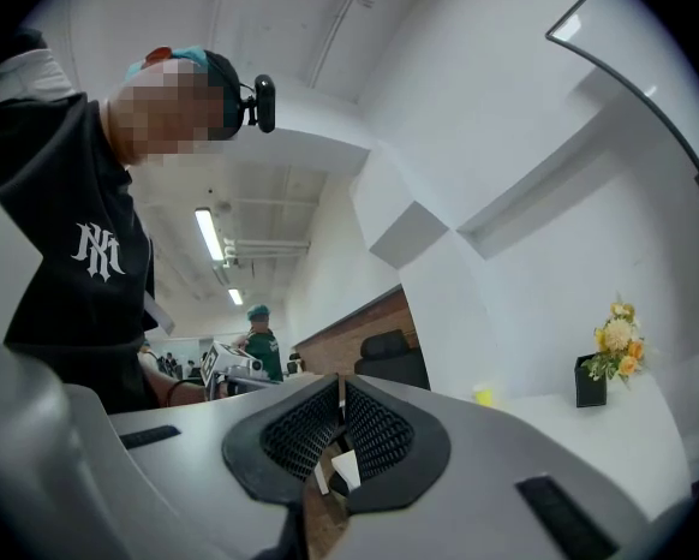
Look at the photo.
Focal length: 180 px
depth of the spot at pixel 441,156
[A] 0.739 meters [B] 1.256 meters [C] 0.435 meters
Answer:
A
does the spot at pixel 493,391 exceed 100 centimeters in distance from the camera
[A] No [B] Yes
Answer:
A
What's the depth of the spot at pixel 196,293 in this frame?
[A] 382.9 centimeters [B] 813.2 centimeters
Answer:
A
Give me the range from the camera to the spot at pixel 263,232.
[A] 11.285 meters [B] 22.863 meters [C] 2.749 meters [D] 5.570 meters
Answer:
C
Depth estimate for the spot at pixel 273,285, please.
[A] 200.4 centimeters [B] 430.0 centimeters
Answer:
B
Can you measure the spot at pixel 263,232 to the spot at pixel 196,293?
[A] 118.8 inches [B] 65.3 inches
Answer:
A
